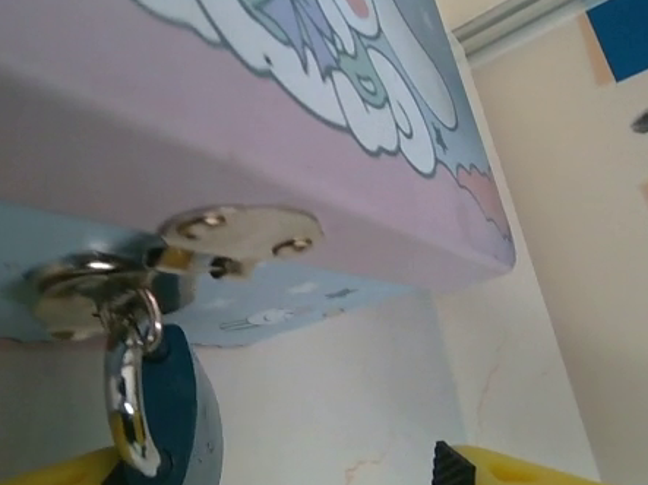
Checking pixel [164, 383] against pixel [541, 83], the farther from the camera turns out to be pixel [541, 83].
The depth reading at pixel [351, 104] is 7.7 centimetres.
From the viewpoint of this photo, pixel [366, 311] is 23.0 centimetres away.
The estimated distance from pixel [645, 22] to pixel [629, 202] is 19.8 centimetres.
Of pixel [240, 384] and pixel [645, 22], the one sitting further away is pixel [645, 22].
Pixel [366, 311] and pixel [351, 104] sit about 16.1 centimetres from each other.
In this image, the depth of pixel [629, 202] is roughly 58.7 centimetres.
